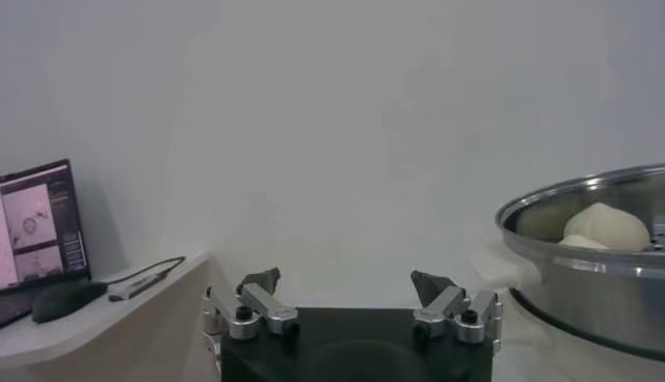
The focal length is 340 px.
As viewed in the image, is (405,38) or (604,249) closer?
(604,249)

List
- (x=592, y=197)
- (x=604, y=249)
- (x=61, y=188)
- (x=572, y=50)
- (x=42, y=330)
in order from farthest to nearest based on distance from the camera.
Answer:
(x=61, y=188)
(x=572, y=50)
(x=42, y=330)
(x=592, y=197)
(x=604, y=249)

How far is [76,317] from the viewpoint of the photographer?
481mm

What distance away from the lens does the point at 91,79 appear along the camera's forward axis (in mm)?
730

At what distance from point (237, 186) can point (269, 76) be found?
232mm

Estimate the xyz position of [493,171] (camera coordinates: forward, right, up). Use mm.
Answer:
(641, 299, 39)

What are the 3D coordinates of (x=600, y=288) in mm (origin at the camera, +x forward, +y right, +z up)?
(240, 188, -68)

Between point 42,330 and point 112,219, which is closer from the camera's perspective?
point 42,330

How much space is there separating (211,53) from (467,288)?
0.694 metres

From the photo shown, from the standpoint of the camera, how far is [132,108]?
2.378 feet

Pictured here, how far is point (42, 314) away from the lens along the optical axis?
0.491m

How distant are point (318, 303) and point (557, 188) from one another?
49.2 cm

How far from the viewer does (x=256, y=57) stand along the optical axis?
676 mm

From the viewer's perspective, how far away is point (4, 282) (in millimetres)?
726

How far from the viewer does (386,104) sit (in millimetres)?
653

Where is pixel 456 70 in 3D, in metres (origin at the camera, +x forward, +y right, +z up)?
(0.628, 0.226, 0.226)

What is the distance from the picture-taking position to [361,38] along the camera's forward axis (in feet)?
2.114

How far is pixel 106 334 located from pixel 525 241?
92.2 centimetres

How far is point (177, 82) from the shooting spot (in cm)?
70.4

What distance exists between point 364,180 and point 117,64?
0.575 m

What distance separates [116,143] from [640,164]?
1.021 meters

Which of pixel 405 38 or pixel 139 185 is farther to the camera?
pixel 139 185

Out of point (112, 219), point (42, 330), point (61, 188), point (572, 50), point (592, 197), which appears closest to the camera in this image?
point (592, 197)
